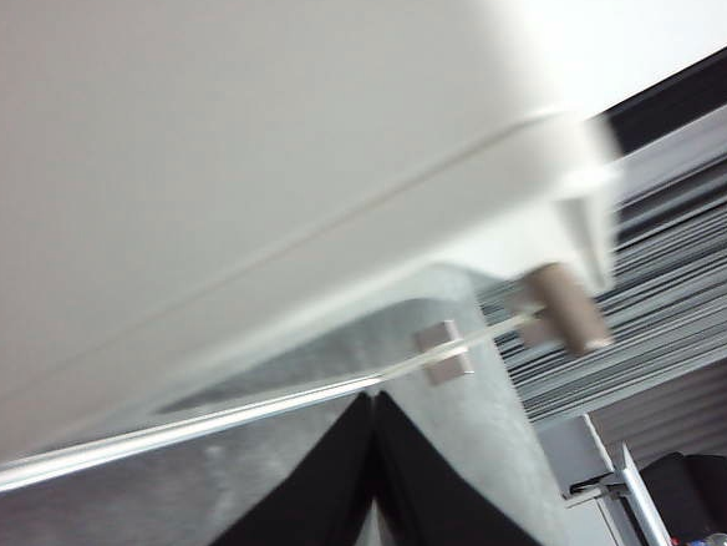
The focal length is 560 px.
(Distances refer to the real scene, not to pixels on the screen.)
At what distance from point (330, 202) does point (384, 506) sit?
2.32 inches

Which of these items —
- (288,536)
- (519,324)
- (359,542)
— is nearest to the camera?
(288,536)

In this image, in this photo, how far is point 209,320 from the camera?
11.2cm

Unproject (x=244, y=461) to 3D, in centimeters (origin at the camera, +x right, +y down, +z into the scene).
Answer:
(-6.5, 10.3, 31.0)

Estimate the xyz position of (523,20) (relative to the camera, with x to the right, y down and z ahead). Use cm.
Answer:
(3.0, -4.8, 10.7)

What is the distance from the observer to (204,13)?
0.115 meters

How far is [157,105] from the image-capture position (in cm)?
11.8

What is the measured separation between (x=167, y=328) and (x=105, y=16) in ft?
0.230

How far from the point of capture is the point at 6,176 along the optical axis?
5.13 inches

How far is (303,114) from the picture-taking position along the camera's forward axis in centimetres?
10.7

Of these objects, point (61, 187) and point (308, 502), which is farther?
point (61, 187)

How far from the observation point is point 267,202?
0.107m

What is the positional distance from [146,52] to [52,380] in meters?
0.072

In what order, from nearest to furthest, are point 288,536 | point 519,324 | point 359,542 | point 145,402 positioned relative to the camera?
point 288,536 → point 359,542 → point 145,402 → point 519,324

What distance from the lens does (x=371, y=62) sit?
10.3cm

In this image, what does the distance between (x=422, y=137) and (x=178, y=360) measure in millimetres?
65

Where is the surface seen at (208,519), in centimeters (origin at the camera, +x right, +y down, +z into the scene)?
(-7.4, 11.7, 27.2)

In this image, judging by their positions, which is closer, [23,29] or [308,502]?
[308,502]

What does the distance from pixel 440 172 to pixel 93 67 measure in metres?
0.081

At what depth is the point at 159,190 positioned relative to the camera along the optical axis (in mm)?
116

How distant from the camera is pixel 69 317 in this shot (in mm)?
121

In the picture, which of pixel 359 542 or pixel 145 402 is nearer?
pixel 359 542
